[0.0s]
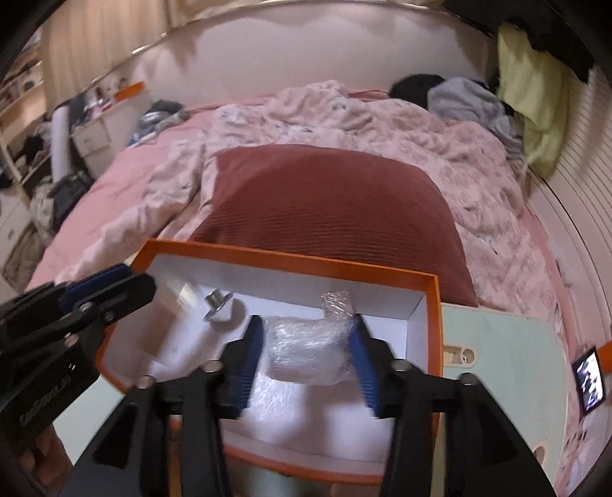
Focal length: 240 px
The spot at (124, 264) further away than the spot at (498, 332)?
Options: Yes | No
No
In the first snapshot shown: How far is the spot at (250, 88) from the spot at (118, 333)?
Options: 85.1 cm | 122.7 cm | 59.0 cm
122.7 cm
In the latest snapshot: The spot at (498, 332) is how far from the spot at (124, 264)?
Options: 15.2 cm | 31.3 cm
31.3 cm
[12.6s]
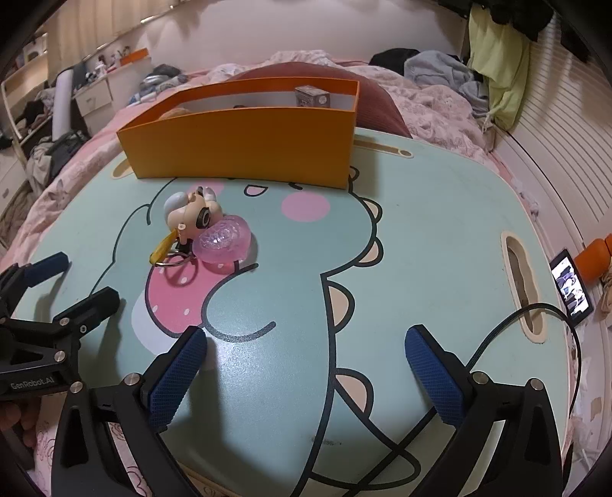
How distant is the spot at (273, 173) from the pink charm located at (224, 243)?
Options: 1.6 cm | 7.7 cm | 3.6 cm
7.7 cm
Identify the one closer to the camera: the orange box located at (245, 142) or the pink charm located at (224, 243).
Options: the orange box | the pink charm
the pink charm
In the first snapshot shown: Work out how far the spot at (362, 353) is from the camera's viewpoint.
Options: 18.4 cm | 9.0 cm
9.0 cm
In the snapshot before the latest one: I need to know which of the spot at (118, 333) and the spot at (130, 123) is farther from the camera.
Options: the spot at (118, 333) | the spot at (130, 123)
the spot at (130, 123)
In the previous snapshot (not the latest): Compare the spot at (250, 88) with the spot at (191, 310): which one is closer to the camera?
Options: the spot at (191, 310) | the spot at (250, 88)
the spot at (191, 310)
